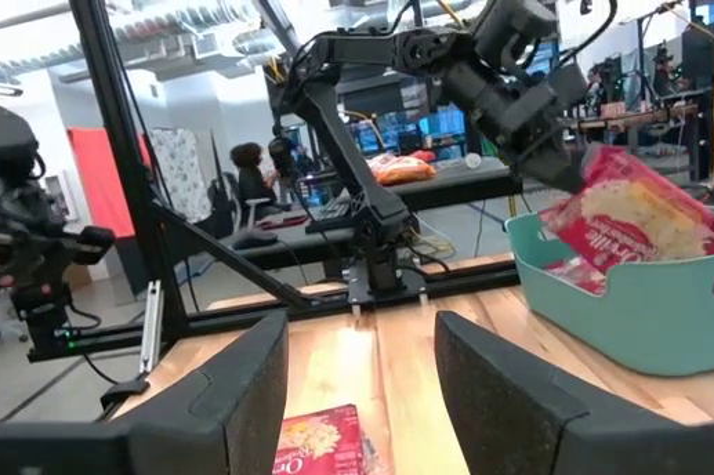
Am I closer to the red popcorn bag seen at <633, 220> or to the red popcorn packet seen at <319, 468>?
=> red popcorn packet
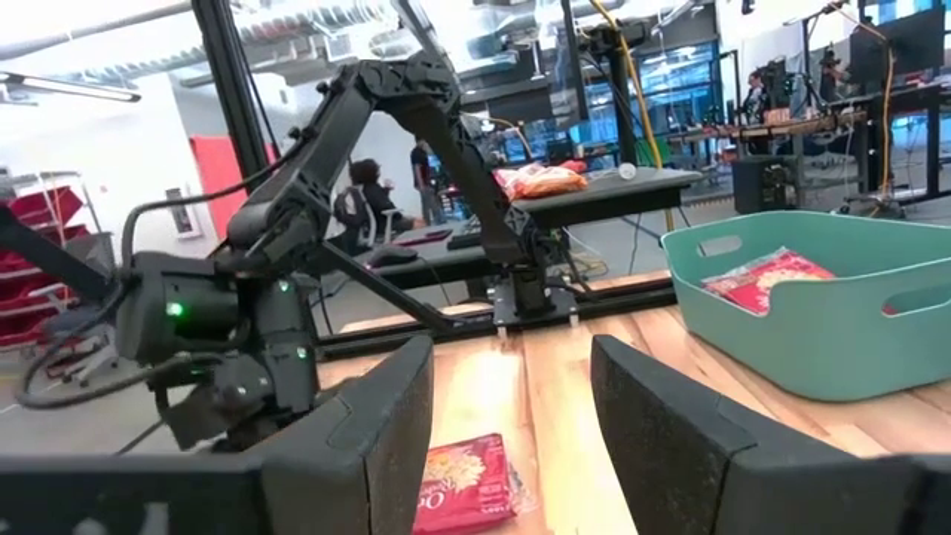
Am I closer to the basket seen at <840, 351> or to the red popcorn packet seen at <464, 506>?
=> red popcorn packet
